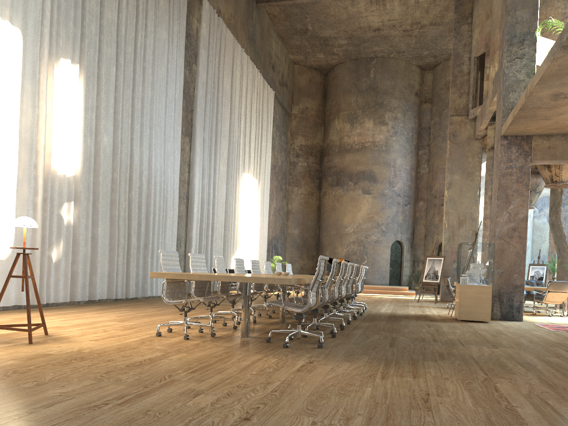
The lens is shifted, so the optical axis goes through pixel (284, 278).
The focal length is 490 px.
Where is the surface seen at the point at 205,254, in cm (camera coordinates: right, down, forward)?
(-242, -74, 1505)

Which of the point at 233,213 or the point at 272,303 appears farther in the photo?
the point at 233,213

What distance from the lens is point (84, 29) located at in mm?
9114

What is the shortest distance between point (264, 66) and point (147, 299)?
13.0m

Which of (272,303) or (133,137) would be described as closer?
(272,303)

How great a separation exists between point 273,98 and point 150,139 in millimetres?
11118

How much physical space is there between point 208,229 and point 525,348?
35.2 feet

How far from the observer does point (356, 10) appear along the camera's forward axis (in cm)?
1988

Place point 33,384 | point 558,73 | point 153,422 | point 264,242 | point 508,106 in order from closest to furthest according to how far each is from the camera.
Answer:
point 153,422 → point 33,384 → point 558,73 → point 508,106 → point 264,242

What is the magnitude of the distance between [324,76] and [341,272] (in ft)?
72.6

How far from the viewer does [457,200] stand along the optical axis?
55.7ft

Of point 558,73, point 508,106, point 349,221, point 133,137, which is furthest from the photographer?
point 349,221

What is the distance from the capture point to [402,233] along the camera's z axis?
24568 millimetres

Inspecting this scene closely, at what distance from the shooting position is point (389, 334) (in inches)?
271

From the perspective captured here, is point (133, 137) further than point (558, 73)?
Yes

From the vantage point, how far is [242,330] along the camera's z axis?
6.00 metres

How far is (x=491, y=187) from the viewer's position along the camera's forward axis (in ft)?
57.7

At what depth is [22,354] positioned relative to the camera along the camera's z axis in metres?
4.30

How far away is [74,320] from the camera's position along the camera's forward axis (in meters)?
6.90

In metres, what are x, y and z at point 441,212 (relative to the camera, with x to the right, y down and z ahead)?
(7.75, -3.26, 24.02)

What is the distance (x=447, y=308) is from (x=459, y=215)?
16.3ft

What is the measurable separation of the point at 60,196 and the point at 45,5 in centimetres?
315

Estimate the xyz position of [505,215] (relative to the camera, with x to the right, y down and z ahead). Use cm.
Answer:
(462, -132, 1017)
